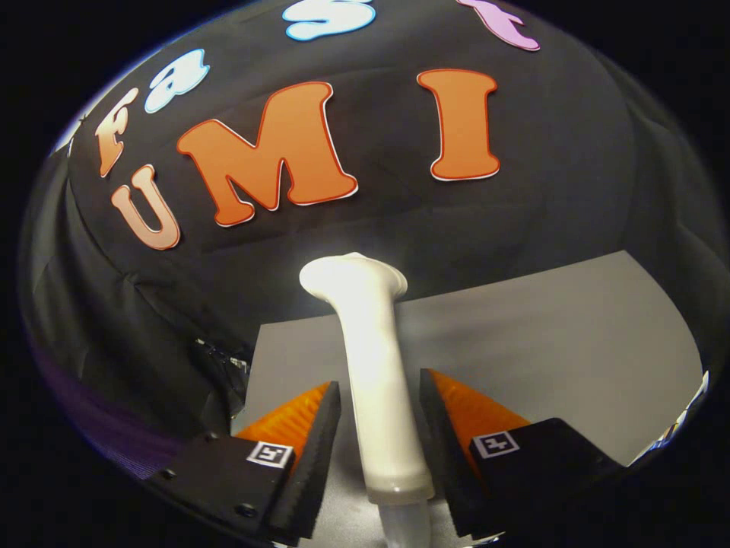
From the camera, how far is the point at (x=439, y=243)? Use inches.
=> The point at (x=439, y=243) sits about 23.6 in away.
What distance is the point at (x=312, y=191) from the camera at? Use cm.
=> 50.3 cm.
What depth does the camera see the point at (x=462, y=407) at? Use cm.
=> The point at (x=462, y=407) sits about 9.0 cm away.
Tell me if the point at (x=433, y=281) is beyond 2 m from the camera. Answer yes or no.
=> No.
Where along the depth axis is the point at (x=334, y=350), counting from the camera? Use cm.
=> Roughly 22.1 cm.
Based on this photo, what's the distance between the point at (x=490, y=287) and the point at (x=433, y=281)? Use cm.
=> 44.3 cm
